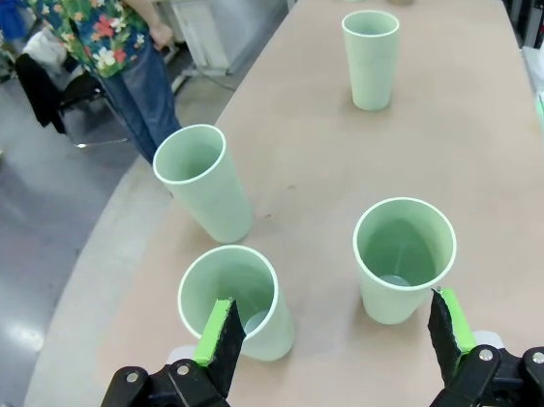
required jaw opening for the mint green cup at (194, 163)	7.5 cm
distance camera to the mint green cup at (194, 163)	43.4 cm
